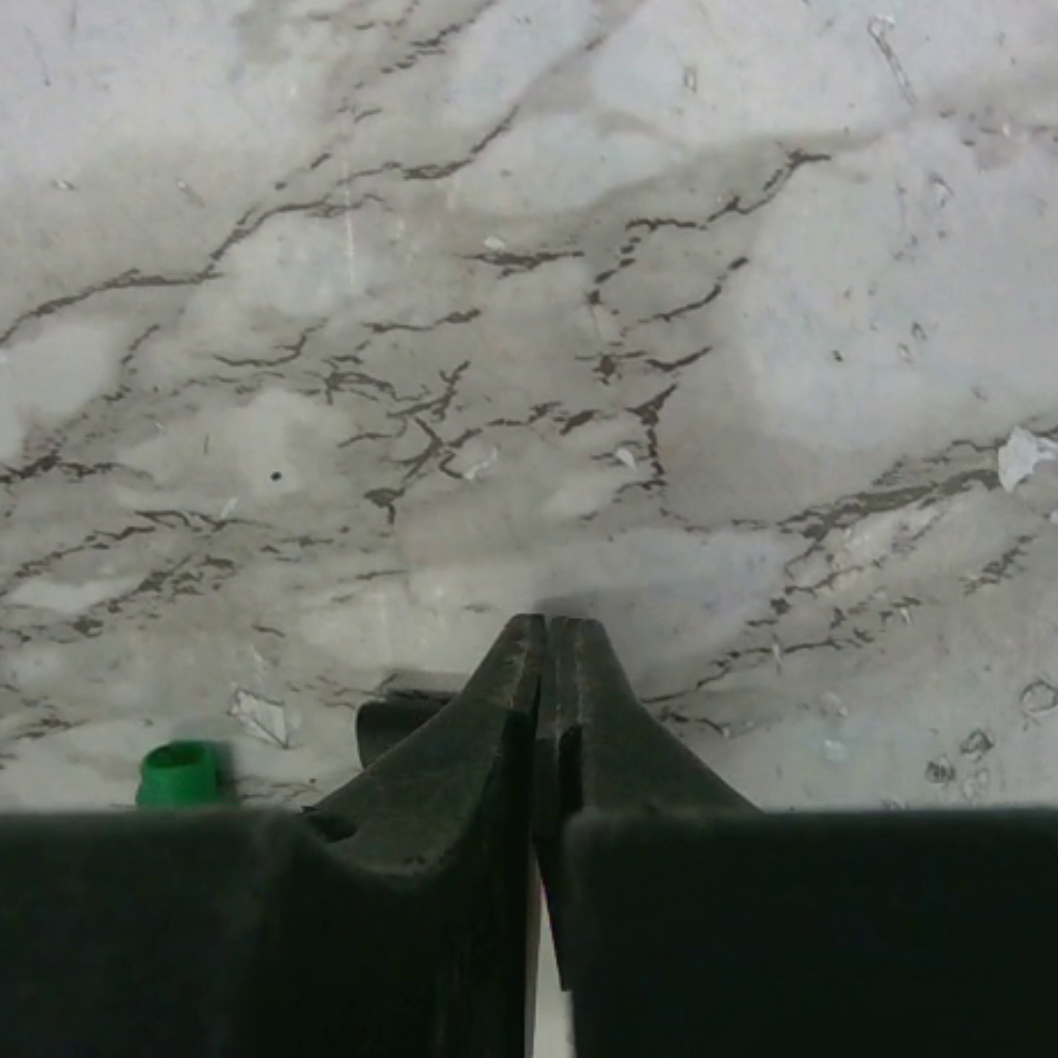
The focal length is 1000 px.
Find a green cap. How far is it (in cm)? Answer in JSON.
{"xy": [177, 766], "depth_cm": 15.4}
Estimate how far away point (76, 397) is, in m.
0.15
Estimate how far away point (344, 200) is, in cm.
13.8
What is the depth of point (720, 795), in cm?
8.2
